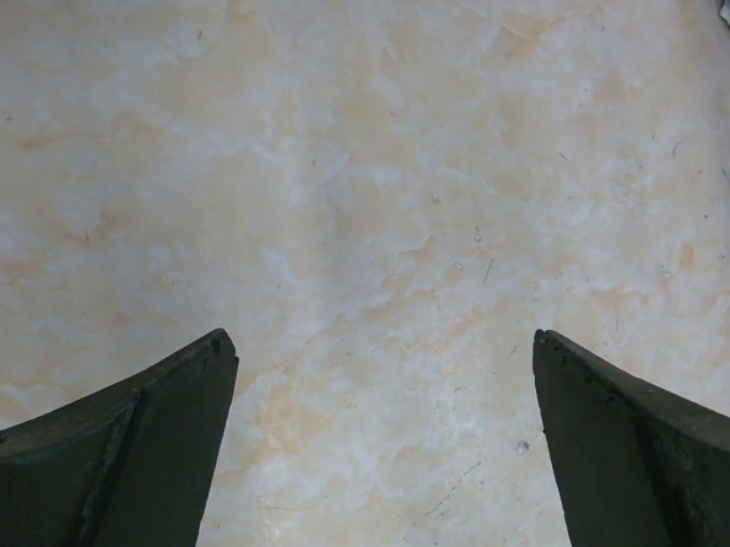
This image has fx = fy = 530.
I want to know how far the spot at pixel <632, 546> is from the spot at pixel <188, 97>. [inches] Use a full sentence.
A straight line from the spot at pixel <632, 546> to the spot at pixel <188, 97> would be 12.4 inches long.
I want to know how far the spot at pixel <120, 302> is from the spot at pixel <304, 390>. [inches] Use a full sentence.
A straight line from the spot at pixel <120, 302> to the spot at pixel <304, 390> would be 4.6 inches long.
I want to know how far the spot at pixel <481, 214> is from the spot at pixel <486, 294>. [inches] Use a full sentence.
A straight line from the spot at pixel <481, 214> to the spot at pixel <486, 294> would be 2.2 inches long.
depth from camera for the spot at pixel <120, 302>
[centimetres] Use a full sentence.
The camera is separated from the spot at pixel <120, 302> by 30.1 centimetres.
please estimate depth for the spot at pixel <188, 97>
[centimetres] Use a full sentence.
Seen from the camera, the spot at pixel <188, 97> lies at a depth of 32.0 centimetres.
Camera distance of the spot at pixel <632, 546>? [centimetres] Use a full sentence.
The camera sees the spot at pixel <632, 546> at a depth of 8.9 centimetres.
